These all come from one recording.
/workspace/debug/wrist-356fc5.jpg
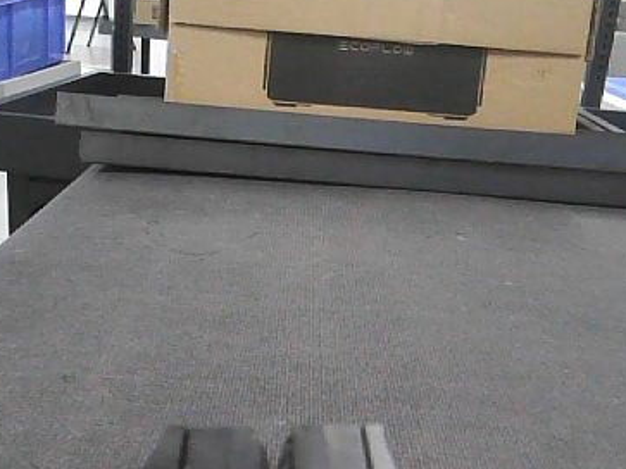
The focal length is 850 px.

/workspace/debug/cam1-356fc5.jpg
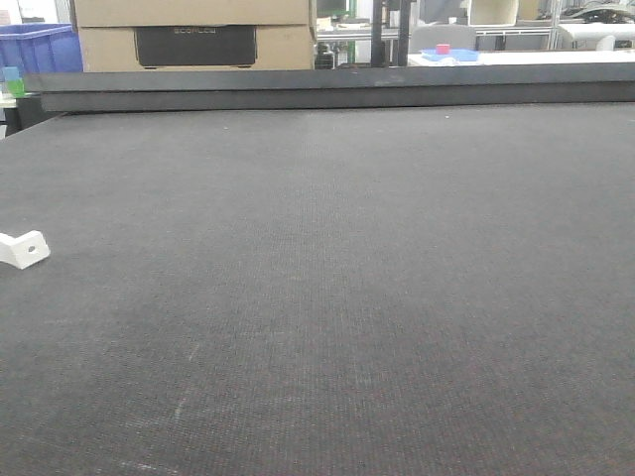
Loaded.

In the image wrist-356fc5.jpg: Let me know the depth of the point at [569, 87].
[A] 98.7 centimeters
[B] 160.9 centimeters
A
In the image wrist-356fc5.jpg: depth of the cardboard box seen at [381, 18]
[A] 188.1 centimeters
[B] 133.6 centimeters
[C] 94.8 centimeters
C
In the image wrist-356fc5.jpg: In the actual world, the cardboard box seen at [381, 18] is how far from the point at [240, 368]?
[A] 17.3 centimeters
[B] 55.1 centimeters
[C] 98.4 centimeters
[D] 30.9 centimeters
B
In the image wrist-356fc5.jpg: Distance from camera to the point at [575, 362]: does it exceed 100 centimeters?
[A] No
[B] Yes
A
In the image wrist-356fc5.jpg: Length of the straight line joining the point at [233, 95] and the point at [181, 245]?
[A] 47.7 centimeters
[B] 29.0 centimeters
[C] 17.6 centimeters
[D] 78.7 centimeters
B
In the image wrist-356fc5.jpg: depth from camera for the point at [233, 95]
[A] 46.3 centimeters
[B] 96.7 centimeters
B
